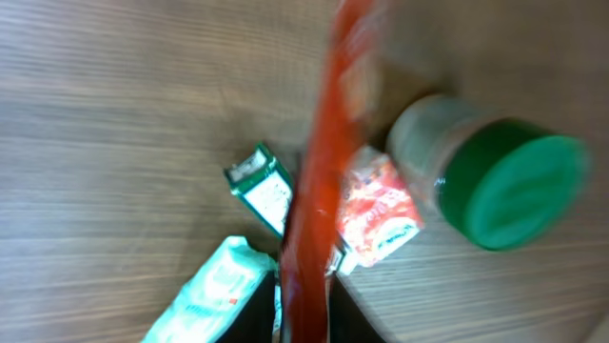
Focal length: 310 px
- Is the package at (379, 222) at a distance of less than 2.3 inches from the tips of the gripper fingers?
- Nope
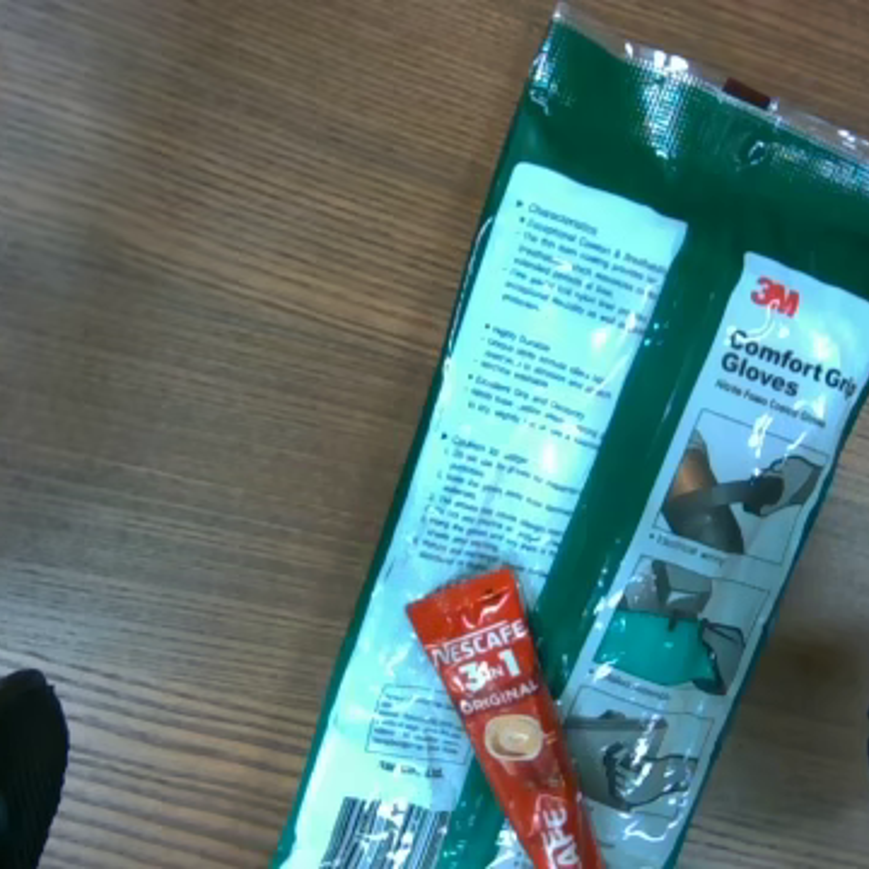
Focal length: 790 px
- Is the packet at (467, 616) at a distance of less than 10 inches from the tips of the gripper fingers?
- Yep
